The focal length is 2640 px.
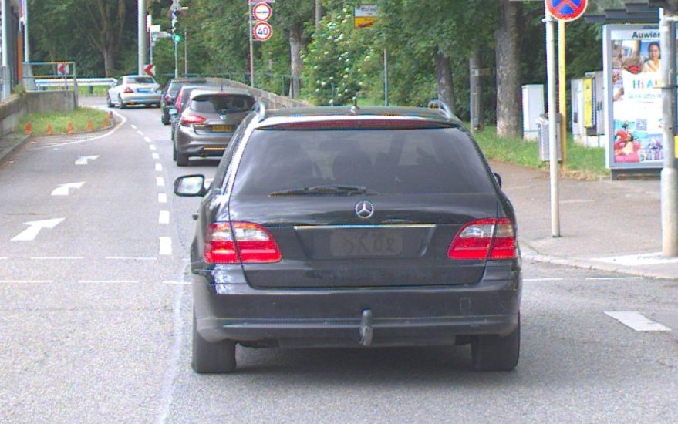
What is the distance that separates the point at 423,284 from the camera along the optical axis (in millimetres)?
13123

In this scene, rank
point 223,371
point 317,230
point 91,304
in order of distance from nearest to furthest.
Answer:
point 317,230, point 223,371, point 91,304

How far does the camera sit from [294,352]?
14.1m

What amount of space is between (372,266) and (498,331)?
29.4 inches

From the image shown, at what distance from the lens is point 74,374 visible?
14.4m

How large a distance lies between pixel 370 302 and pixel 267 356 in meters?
1.16

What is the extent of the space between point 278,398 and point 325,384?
2.53 ft

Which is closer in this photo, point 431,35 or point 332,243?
point 332,243

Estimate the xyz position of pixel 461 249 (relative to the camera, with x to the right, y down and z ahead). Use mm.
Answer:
(608, 185, 13148)

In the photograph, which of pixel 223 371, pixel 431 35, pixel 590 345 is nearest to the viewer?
pixel 223 371

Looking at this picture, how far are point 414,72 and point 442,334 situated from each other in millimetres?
56190

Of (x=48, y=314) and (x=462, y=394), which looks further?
(x=48, y=314)

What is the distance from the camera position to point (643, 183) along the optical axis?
3650cm

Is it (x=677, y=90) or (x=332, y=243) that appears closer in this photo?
(x=332, y=243)

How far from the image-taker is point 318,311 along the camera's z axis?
13178 mm

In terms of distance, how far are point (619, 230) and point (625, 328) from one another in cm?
920

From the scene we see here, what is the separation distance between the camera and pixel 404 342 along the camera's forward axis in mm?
13083

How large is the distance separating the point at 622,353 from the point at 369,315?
3.11 m

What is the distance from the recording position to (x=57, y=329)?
17113 mm

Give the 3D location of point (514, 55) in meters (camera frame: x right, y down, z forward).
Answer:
(4.11, -3.66, 61.87)

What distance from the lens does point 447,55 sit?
61603 millimetres

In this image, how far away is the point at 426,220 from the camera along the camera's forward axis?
13138 millimetres

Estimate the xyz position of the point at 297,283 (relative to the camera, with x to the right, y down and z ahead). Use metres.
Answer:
(-0.21, 0.35, 13.11)
